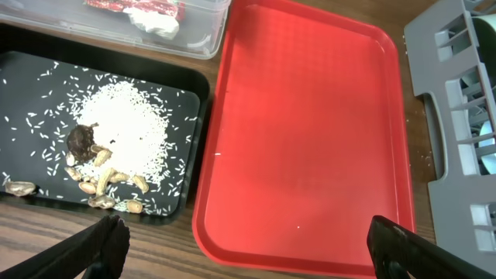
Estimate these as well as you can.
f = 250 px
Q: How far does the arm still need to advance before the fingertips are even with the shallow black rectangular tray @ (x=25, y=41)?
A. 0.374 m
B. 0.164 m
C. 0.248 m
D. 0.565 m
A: C
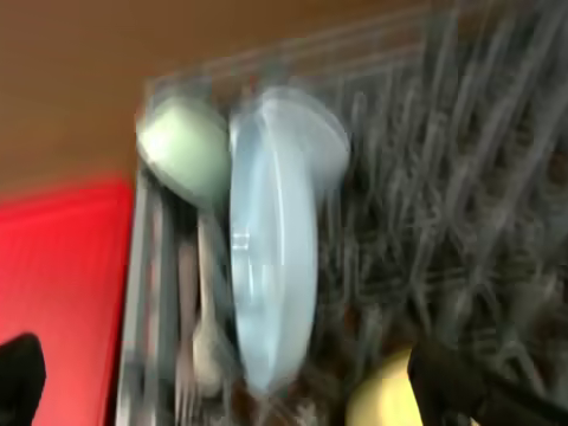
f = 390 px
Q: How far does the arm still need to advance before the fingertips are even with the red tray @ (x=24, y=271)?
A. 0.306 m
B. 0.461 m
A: A
